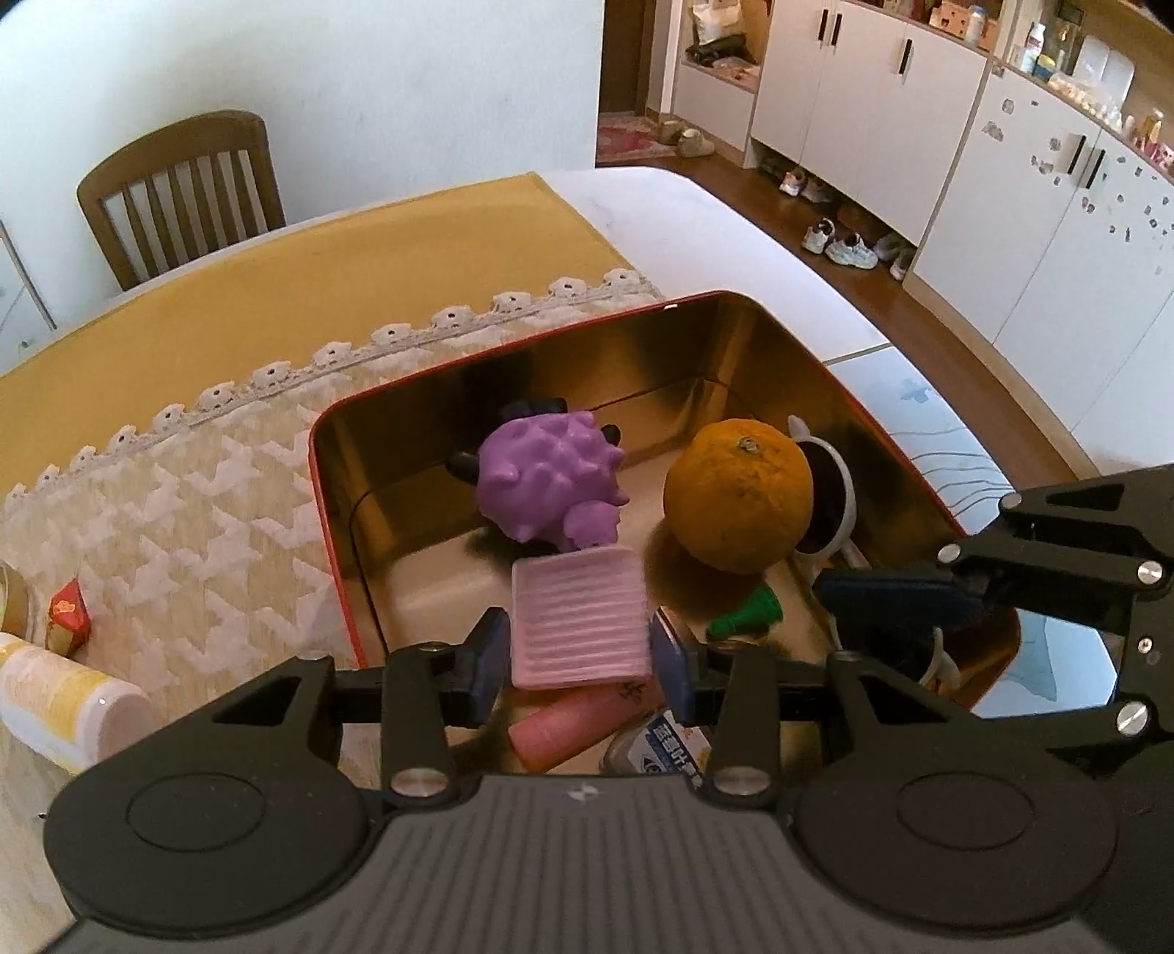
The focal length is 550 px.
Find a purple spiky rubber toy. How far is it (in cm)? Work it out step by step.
Location: (547, 480)
Edges: (475, 481), (617, 481)
Span in pixels = 617 - 475 = 142 px
True span ~ 4.6 cm
Depth = focal length * true span / span in pixels = 550 * 4.6 / 142 = 17.8 cm
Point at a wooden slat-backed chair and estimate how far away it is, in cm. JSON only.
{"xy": [183, 194], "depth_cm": 69.4}
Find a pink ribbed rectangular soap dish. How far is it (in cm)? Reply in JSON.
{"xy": [579, 619], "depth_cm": 15.8}
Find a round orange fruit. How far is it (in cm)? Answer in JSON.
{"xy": [737, 495], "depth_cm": 16.4}
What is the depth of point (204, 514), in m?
0.211
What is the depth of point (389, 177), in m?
0.929
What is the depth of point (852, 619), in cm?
15.6
